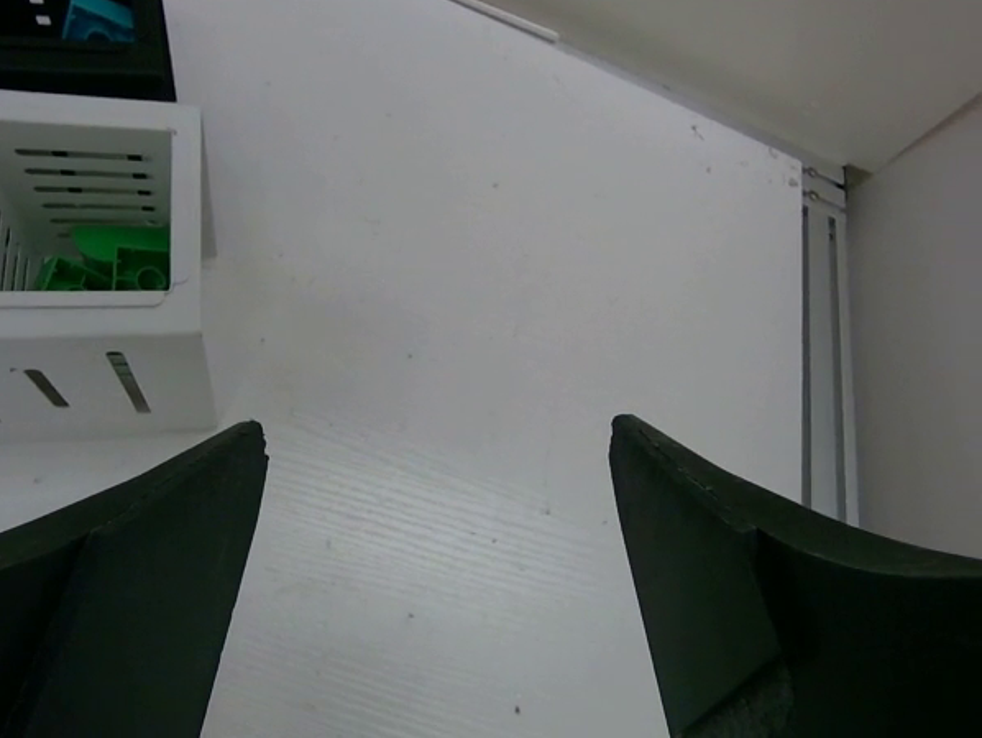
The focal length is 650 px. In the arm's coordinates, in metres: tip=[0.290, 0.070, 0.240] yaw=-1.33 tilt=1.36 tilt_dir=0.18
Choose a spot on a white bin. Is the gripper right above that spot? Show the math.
White bin: pixel (32, 364)
Going straight down, the gripper lands at: (336, 574)
Error right in the picture: about -0.128 m
Error up in the picture: about 0.055 m
Picture right, in the arm's axes = (cos(yaw), sin(yaw)) = (cos(-1.33), sin(-1.33)) = (0.238, -0.971)
Picture up, in the arm's axes = (-sin(yaw), cos(yaw)) = (0.971, 0.238)
Move = error right * picture right + error up * picture up = -0.128 * (0.238, -0.971) + 0.055 * (0.971, 0.238) = (0.023, 0.137) m
Goal = tip + move = (0.290, 0.070) + (0.023, 0.137) = (0.313, 0.207) m
Length of the move = sqrt(0.023^2 + 0.137^2) = 0.139 m
Lined up (within 0.02 m)? 0.139 >= 0.02, so no
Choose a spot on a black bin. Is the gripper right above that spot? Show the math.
Black bin: pixel (64, 22)
Going straight down, the gripper lands at: (336, 574)
Error right in the picture: about -0.164 m
Error up in the picture: about 0.242 m
Picture right, in the arm's axes = (cos(yaw), sin(yaw)) = (cos(-1.33), sin(-1.33)) = (0.238, -0.971)
Picture up, in the arm's axes = (-sin(yaw), cos(yaw)) = (0.971, 0.238)
Move = error right * picture right + error up * picture up = -0.164 * (0.238, -0.971) + 0.242 * (0.971, 0.238) = (0.196, 0.217) m
Goal = tip + move = (0.290, 0.070) + (0.196, 0.217) = (0.486, 0.287) m
Length of the move = sqrt(0.196^2 + 0.217^2) = 0.292 m
Lined up (within 0.02 m)? 0.292 >= 0.02, so no
